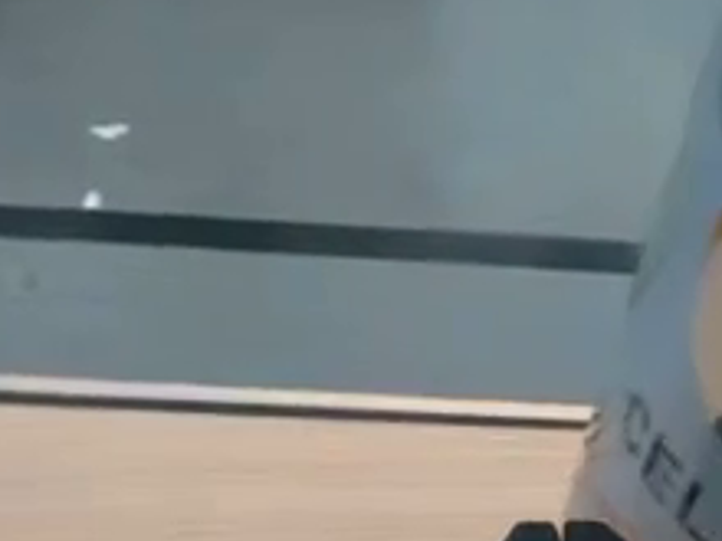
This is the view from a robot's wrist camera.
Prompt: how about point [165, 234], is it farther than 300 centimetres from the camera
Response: No.

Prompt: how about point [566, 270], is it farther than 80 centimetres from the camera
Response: Yes.

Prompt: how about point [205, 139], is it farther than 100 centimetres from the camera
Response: Yes.

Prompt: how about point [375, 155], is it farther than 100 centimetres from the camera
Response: Yes.

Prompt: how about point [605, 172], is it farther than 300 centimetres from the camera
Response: No.

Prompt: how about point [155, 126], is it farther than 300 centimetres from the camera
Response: No.

